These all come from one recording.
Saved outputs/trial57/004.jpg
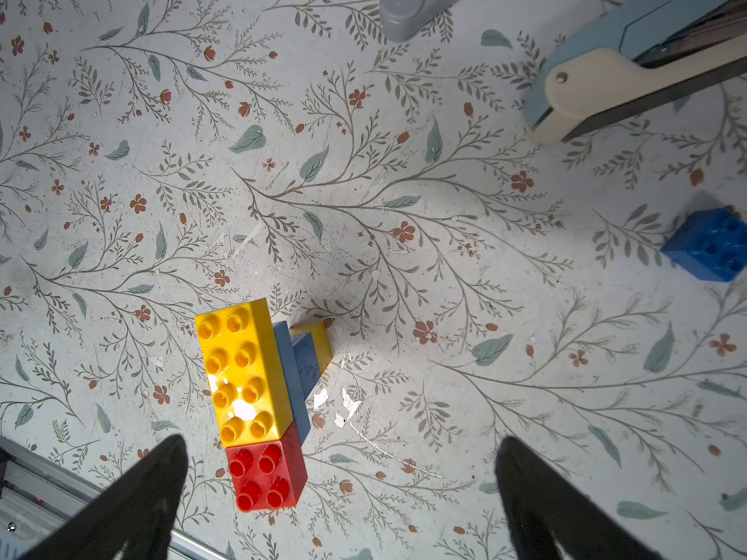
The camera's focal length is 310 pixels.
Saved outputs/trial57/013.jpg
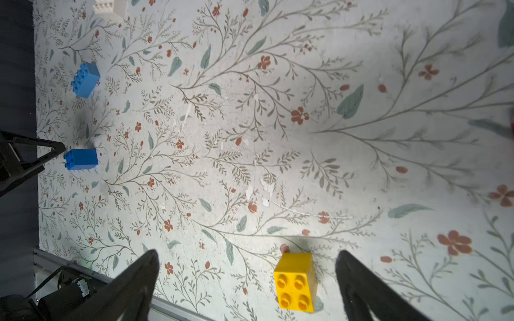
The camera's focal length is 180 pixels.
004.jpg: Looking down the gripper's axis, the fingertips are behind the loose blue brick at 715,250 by 119 millimetres.
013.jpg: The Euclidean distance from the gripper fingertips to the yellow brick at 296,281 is 95 millimetres.
